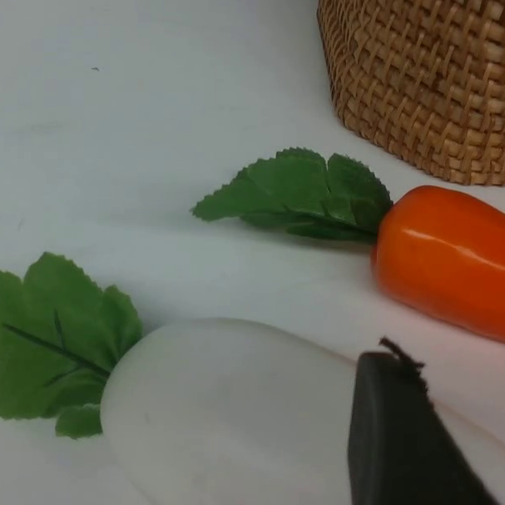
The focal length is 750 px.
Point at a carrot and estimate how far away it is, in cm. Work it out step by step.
Position in the image: (463, 264)
Edge pixels: (445, 322), (494, 208)
Span in the image = √((494 − 445)² + (322 − 208)²) = 124 px
True span ≈ 4.3 cm
Distance from the camera = focal length × true span ÷ span in the image = 750 × 4.3 ÷ 124 = 26.0 cm
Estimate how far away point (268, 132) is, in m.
0.339
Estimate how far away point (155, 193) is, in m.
0.305
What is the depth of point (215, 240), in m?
0.289
